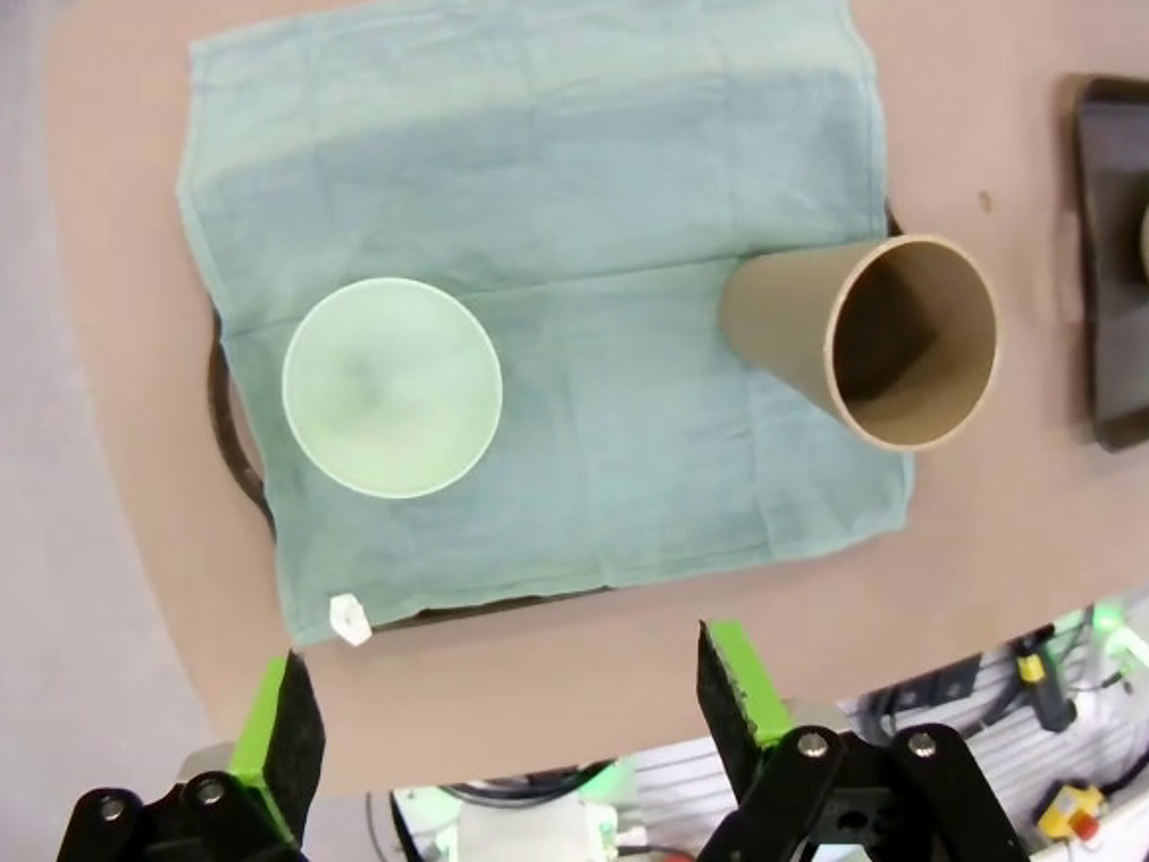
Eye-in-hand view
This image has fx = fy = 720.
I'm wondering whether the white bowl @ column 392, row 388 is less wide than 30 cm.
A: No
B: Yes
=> B
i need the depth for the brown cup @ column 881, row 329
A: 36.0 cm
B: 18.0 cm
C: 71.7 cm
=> A
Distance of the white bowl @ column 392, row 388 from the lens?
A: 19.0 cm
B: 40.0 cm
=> B
